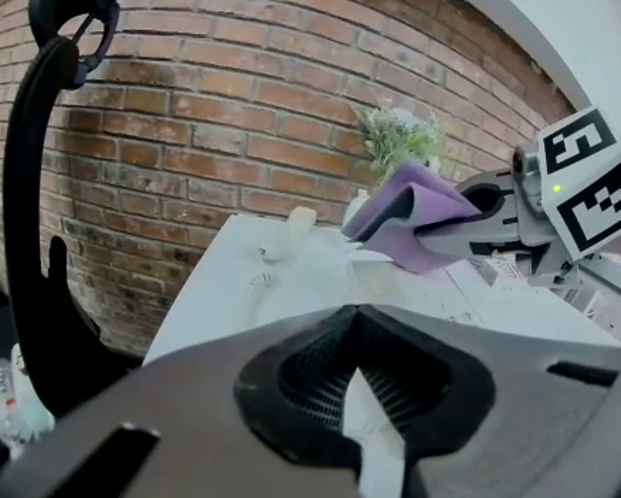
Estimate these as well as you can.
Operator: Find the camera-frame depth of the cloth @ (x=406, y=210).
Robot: 18.6 cm
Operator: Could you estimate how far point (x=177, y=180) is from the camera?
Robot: 44.5 cm
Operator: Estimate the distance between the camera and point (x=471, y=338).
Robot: 6.3 cm
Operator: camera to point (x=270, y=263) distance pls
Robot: 35.3 cm
